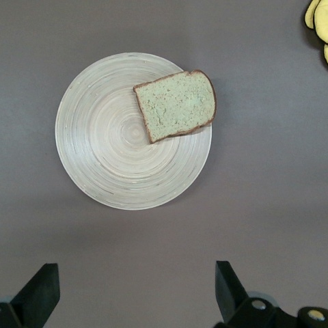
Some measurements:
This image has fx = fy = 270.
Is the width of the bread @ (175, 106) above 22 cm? no
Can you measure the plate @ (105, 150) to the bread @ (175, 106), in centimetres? 16.8 cm
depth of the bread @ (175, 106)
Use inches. 19.5 in
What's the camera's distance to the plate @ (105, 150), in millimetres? 541 mm
